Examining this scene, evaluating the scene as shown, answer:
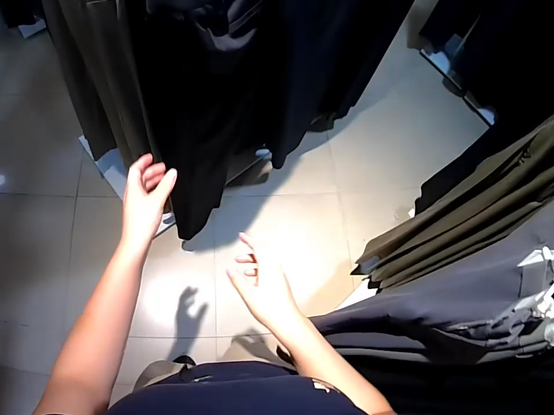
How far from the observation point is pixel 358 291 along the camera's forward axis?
1514 mm

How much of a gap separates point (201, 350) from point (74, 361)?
3.304ft

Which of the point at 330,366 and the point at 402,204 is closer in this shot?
the point at 330,366

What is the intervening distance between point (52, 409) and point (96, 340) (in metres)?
0.112

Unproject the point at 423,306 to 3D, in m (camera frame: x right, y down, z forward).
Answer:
(0.225, 0.152, 0.489)

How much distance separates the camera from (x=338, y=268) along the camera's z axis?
153.9cm

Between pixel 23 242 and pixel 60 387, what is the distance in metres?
1.241

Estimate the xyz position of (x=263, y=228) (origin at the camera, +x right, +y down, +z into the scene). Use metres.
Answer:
(-0.053, 0.088, 1.500)

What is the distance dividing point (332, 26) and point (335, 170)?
0.915 meters

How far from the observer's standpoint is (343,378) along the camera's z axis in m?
0.420

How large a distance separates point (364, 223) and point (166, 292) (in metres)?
0.918

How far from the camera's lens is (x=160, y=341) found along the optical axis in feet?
4.180

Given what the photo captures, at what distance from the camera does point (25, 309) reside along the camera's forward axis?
1.144 metres

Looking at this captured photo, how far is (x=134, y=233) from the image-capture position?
1.421ft

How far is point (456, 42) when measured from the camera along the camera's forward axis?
2.037 meters

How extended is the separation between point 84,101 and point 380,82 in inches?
66.15

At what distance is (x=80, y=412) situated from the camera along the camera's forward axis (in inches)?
11.45

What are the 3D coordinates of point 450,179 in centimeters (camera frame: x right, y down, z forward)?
(90.3, -9.5, 167.7)

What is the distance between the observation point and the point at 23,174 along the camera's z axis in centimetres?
149.0
